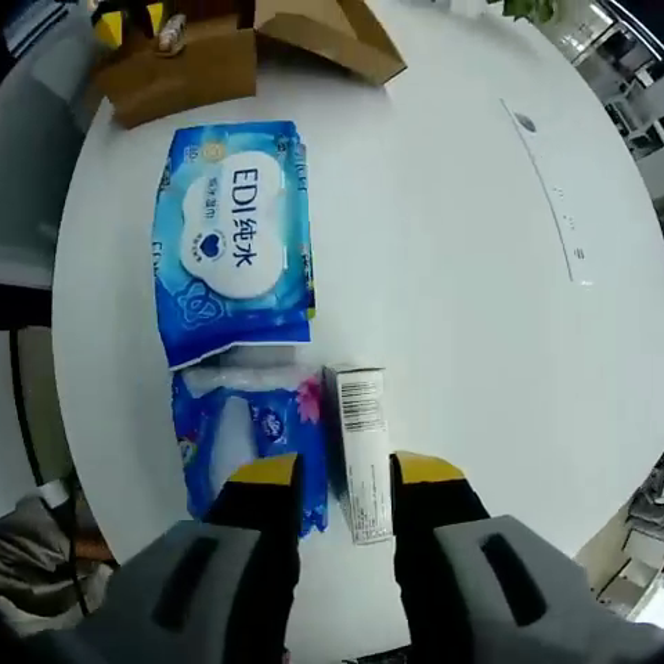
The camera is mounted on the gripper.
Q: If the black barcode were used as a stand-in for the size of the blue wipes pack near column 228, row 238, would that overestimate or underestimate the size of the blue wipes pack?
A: underestimate
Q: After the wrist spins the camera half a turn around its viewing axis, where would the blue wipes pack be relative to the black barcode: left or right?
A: right
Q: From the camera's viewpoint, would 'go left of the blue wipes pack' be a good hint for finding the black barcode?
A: no
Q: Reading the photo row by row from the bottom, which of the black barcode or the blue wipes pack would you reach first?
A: the black barcode
